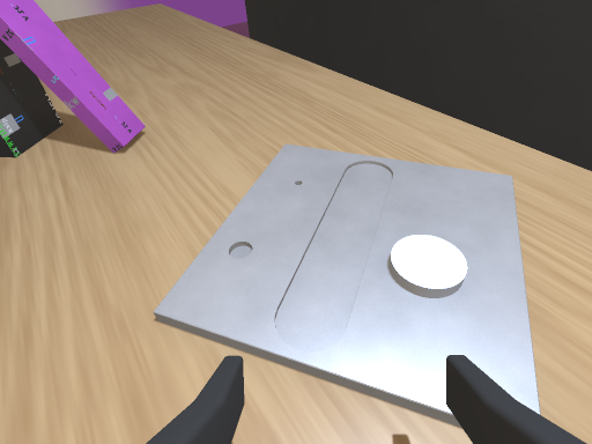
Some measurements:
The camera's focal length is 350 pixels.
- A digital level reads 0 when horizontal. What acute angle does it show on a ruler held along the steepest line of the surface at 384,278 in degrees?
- roughly 1°
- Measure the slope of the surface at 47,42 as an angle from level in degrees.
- roughly 62°
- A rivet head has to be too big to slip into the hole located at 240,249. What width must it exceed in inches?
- roughly 0.7 inches
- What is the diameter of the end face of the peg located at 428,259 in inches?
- roughly 1.8 inches
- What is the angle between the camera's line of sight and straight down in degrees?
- roughly 48°
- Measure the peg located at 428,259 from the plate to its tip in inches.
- roughly 0.3 inches
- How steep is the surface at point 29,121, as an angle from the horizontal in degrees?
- roughly 90°
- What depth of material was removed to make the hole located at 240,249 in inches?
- roughly 0.2 inches
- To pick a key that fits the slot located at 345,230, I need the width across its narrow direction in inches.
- roughly 1.7 inches
